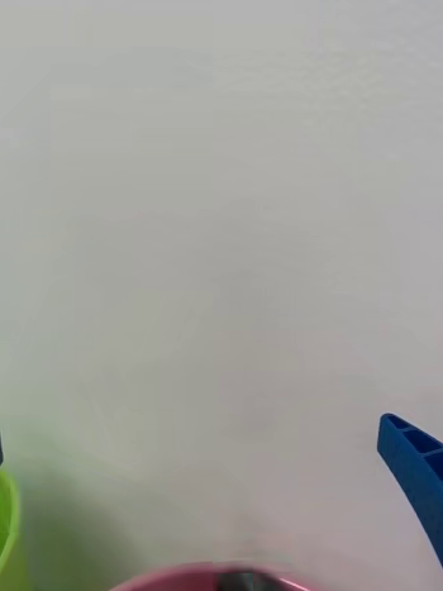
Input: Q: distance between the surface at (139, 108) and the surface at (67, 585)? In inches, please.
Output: Straight line: 14.5 inches.
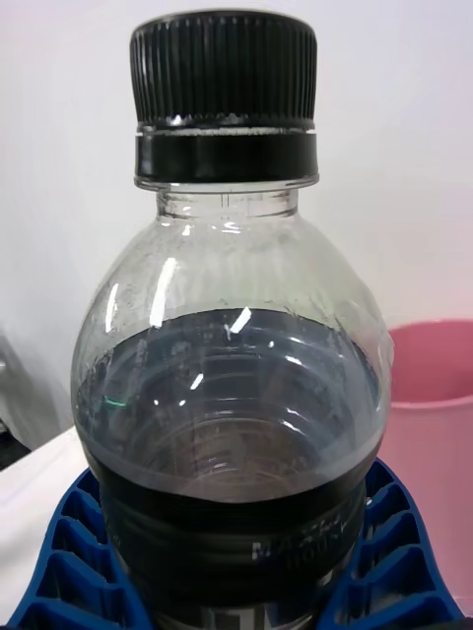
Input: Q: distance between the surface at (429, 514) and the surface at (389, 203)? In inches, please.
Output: Straight line: 12.3 inches.
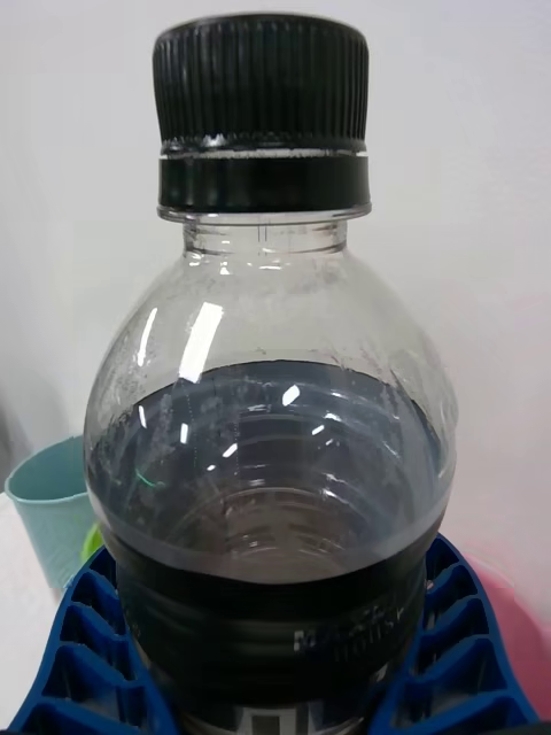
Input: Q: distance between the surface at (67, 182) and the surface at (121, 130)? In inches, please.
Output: Straight line: 6.8 inches.
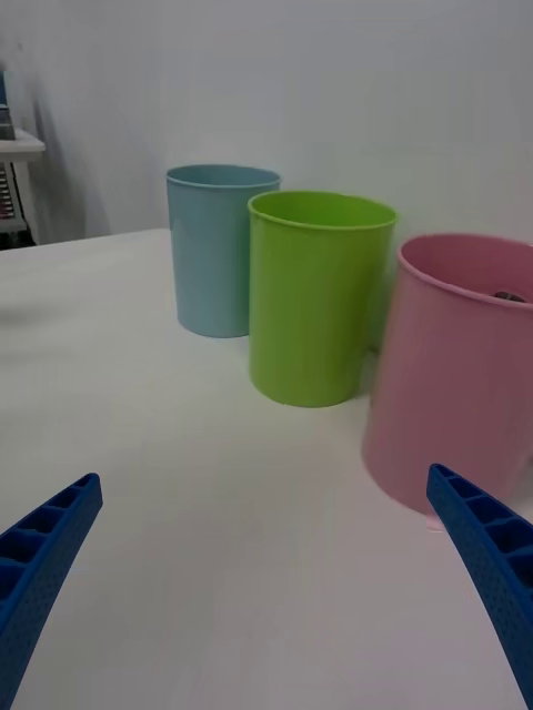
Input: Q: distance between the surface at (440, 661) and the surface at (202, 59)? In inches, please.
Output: Straight line: 36.7 inches.
